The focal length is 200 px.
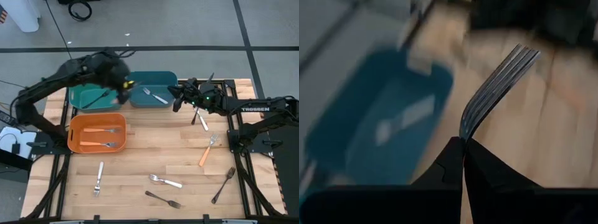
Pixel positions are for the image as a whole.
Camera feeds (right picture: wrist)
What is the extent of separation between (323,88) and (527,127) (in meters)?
1.455

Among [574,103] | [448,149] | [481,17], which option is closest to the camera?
[448,149]

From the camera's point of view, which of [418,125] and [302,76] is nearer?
[418,125]

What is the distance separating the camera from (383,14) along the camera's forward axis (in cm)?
178.6

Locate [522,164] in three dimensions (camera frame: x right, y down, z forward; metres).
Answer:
(0.163, 0.117, 0.444)

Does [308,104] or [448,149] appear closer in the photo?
[448,149]

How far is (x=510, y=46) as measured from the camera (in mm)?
588

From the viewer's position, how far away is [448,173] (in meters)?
0.066

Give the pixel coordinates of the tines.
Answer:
[464,129]

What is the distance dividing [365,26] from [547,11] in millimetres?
1799

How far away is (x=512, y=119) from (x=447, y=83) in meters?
0.189

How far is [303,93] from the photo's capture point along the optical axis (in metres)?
1.406

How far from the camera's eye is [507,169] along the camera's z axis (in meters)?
0.069

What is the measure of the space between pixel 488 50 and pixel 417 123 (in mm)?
295

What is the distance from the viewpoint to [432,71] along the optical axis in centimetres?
43.8

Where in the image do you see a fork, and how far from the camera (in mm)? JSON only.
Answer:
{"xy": [499, 78], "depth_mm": 101}

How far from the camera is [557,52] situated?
58.7cm

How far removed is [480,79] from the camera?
53.2 centimetres

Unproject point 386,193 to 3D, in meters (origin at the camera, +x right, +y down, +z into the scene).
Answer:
(-0.011, 0.014, 0.034)
